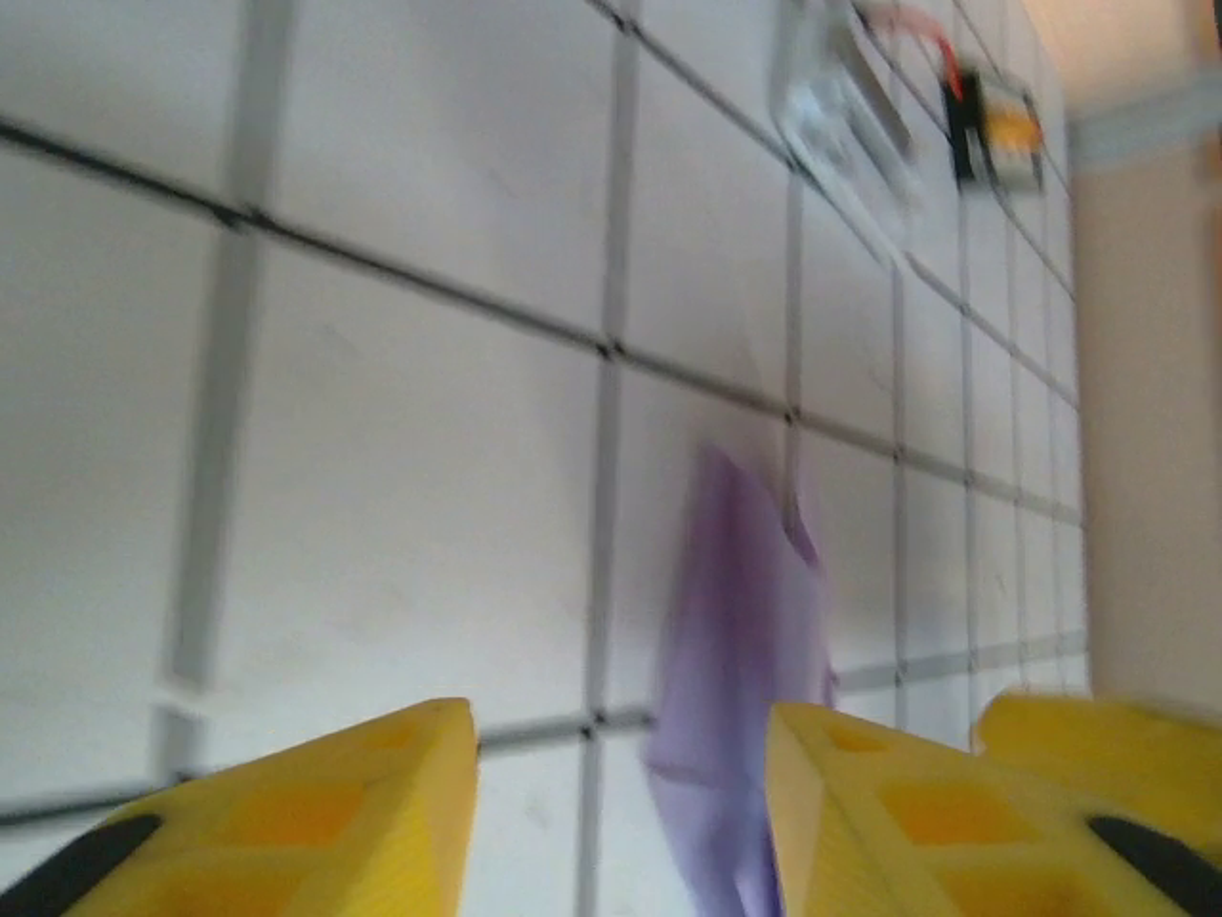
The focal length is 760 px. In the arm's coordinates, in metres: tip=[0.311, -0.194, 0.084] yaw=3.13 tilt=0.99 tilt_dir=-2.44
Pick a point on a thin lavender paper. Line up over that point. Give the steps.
Thin lavender paper: pixel (749, 650)
Spot straight below the gripper: (319, 676)
Error right in the picture ≈ 0.150 m
Error up in the picture ≈ -0.009 m (measured in the arm's xy plane; from this camera angle, the point appears above the landing spot)
Picture right, in the arm's axes = (cos(yaw), sin(yaw)) = (cos(3.13), sin(3.13)) = (-1.000, 0.012)
Picture up, in the arm's axes = (-sin(yaw), cos(yaw)) = (-0.012, -1.000)
Move = error right × picture right + error up × picture up = 0.150 × (-1.000, 0.012) + (-0.009) × (-0.012, -1.000) = (-0.150, 0.011) m
Target = tip + move = (0.311, -0.194) + (-0.150, 0.011) = (0.161, -0.183) m
Distance to move = √((-0.150)² + 0.011²) = 0.150 m
Already lined up (within 0.02 m)? 0.150 ≥ 0.02, so no
